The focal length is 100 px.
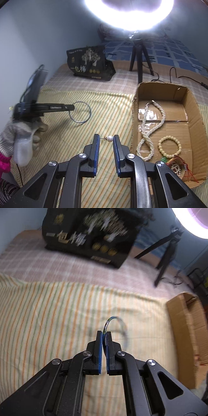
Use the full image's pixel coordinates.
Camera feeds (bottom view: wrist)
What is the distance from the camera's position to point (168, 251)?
19.2 centimetres

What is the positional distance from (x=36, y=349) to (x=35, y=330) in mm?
30

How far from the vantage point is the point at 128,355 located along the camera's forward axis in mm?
79

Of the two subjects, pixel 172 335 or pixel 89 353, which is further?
pixel 172 335

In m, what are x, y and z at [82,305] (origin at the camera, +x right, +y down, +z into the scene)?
(-0.037, -0.011, 0.168)

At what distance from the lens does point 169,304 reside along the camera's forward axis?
0.220m

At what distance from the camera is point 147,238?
1.818ft

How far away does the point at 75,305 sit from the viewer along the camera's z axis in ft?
0.539

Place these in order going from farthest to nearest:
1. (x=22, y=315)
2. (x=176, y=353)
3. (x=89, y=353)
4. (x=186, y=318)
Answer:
(x=176, y=353)
(x=186, y=318)
(x=22, y=315)
(x=89, y=353)

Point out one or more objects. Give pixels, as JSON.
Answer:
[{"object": "thin metal bangle", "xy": [119, 322]}]

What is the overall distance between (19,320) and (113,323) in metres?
0.168

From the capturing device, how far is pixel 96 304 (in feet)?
0.581

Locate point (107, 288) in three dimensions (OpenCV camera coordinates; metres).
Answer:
(0.007, -0.048, 0.197)

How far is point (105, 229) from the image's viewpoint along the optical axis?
157 mm

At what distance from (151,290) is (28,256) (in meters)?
0.356

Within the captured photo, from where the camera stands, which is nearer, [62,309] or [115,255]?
[62,309]

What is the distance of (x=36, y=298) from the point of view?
0.144 metres

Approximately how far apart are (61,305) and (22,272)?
0.136 m
